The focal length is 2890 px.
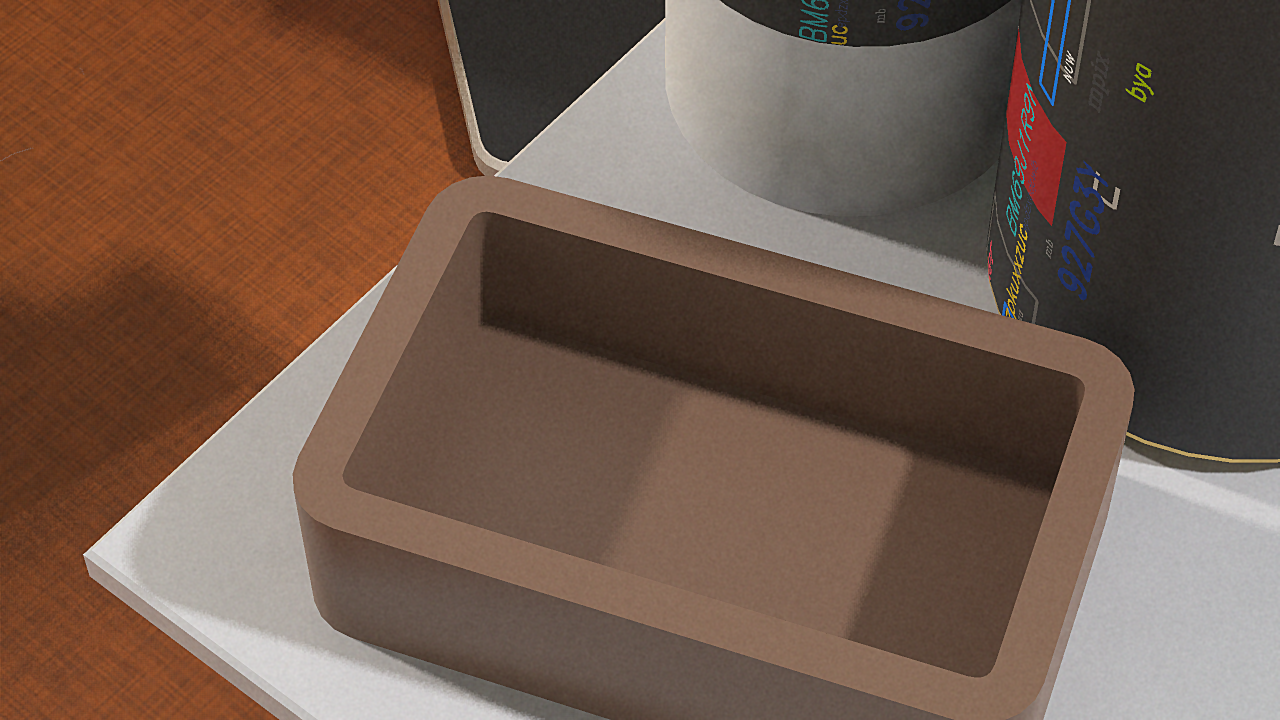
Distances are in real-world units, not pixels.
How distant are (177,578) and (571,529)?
58 millimetres

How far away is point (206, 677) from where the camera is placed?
619mm

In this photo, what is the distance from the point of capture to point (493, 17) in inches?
28.30

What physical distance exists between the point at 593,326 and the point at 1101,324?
0.077 m

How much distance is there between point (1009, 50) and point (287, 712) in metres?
0.149

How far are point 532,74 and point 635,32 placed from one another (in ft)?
0.094

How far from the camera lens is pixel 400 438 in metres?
0.420

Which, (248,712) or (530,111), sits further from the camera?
(530,111)

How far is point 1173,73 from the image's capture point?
369 millimetres

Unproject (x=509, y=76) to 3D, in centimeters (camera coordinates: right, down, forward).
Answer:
(-3.2, -6.9, 70.7)

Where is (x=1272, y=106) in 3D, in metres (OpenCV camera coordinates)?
(0.080, -0.032, 0.365)

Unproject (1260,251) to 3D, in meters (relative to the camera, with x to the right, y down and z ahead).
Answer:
(0.083, -0.015, 0.388)

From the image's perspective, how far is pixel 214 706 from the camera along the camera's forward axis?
0.615m

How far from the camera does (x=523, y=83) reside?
27.79 inches

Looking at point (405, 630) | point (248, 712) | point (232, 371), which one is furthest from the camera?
point (232, 371)

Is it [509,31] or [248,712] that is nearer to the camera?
[248,712]

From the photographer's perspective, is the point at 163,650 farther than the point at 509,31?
No

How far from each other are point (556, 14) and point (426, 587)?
34.4 centimetres

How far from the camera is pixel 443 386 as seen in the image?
0.434m

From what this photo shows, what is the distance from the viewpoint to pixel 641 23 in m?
0.717

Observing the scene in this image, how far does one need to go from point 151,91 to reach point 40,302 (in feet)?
0.225

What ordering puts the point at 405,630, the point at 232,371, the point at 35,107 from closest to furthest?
the point at 405,630
the point at 232,371
the point at 35,107

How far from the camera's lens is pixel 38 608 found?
630 mm
